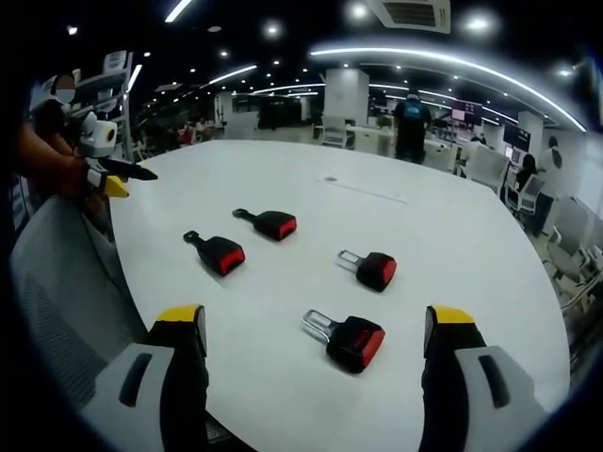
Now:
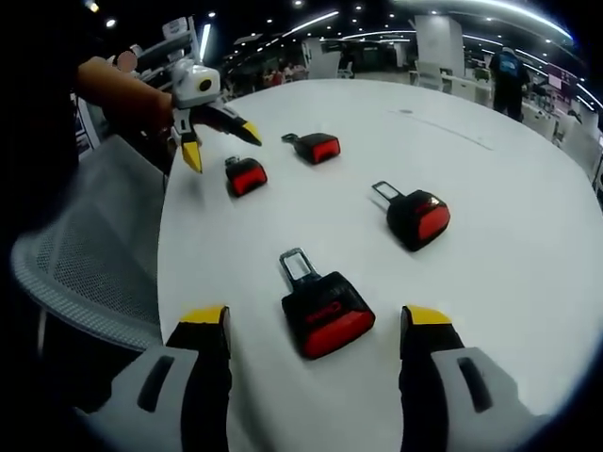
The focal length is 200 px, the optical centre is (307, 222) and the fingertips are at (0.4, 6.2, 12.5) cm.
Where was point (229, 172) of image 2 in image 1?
[206, 253]
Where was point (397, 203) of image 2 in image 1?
[362, 264]
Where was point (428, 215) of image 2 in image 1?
[386, 267]
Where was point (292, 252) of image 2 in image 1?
[309, 313]
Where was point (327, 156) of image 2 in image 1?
[287, 232]
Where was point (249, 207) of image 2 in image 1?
[239, 285]
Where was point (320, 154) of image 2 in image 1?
[283, 231]
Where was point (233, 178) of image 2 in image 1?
[217, 260]
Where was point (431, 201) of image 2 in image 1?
[385, 257]
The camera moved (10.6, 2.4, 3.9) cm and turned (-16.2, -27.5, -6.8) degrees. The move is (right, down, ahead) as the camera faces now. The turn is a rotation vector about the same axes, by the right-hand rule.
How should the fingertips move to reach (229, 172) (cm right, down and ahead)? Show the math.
Match in image 1: (206, 253)
Lens distortion: small
Corrected for the turn = (206, 253) rotated by (16.2, 27.5, 6.8) degrees = (310, 189)
Shift in x = 310 - 229 = 81 px
Pixels from centre = 310 - 307 = 3 px
Depth = (focal length · move right - pixels from centre · move ahead) / shift = (200 · 10.6 - 3 · 3.9) / 81 = (2120 - 11.7) / 81 = 2108.3 / 81 = 26.0 cm
Right of the camera ≈ -11.1 cm
Down from the camera ≈ -7.1 cm
From the fingertips = (right, down, depth) - fingertips = (-11.1, -7.1, 26.0) - (0.4, 6.2, 12.5) = (-11.5, -13.3, 13.5) cm
Between the fingers? no
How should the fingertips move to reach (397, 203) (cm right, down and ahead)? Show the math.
Match in image 1: (362, 264)
Lens distortion: small
Corrected for the turn = (362, 264) rotated by (16.2, 27.5, 6.8) degrees = (485, 224)
Shift in x = 485 - 397 = 88 px
Pixels from centre = 485 - 307 = 178 px
Depth = (focal length · move right - pixels from centre · move ahead) / shift = (200 · 10.6 - 178 · 3.9) / 88 = (2120 - 694.2) / 88 = 1425.8 / 88 = 16.2 cm
Right of the camera ≈ 7.8 cm
Down from the camera ≈ -1.7 cm
From the fingertips = (right, down, depth) - fingertips = (7.8, -1.7, 16.2) - (0.4, 6.2, 12.5) = (7.4, -7.9, 3.7) cm
Between the fingers? no
